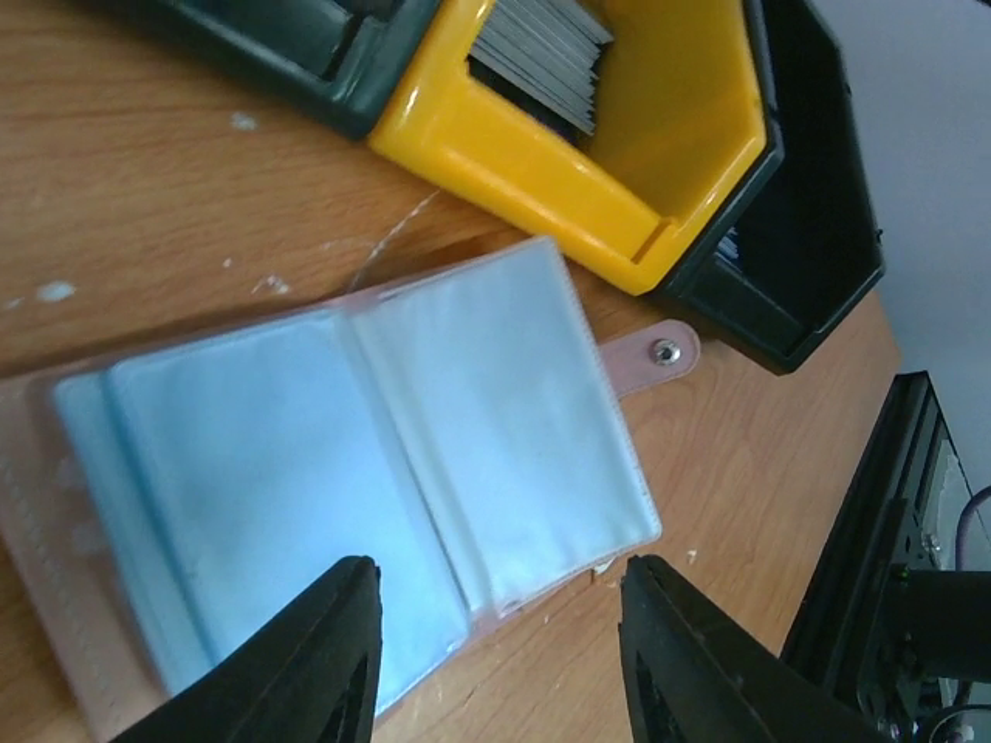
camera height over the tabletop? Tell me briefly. It's 147 mm up.
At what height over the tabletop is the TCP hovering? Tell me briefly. The tips are 72 mm up.
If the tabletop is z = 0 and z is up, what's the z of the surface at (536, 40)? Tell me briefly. It's 19 mm up.
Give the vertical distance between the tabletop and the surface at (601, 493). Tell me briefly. It's 36 mm up.
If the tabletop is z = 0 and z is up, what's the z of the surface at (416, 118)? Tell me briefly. It's 38 mm up.
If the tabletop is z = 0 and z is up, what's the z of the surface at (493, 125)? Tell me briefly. Its height is 43 mm.
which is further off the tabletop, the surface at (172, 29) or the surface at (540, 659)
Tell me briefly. It's the surface at (172, 29).
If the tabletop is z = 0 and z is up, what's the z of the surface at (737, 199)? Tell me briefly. It's 65 mm up.
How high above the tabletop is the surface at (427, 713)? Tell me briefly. Its height is 0 mm.
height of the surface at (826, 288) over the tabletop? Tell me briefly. Its height is 53 mm.
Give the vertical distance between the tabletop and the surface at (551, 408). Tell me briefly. It's 33 mm up.
